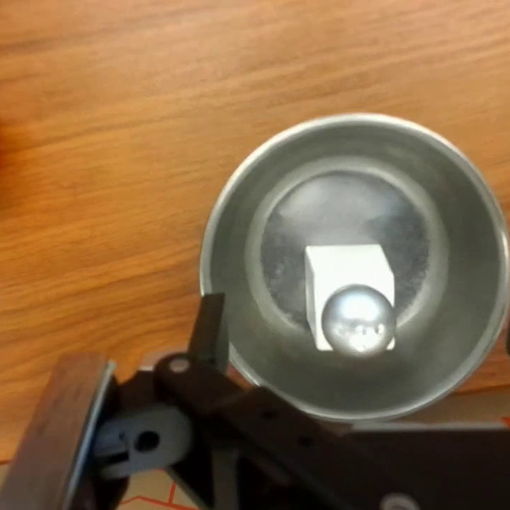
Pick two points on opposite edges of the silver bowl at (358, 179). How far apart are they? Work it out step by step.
Real size ~ 12.8 cm
Opposite edges: (299, 124), (417, 409)
Size in the image = sqrt((417 - 299)**2 + (409 - 124)**2) = 308 px
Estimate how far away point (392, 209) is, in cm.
24.2
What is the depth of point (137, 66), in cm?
24.2
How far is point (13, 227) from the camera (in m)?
0.258
